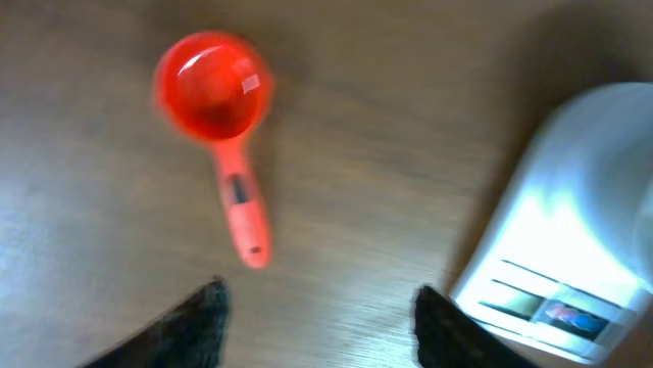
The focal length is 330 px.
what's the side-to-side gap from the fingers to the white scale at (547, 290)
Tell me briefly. Probably 17.7 centimetres to the right.
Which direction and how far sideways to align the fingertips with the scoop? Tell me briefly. Should be 6.9 centimetres to the left.
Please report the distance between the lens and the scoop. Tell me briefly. Roughly 20.5 centimetres.
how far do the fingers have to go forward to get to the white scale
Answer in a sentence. I'd say 12.8 centimetres.
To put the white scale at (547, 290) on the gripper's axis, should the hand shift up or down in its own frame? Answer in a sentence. The gripper should go down.
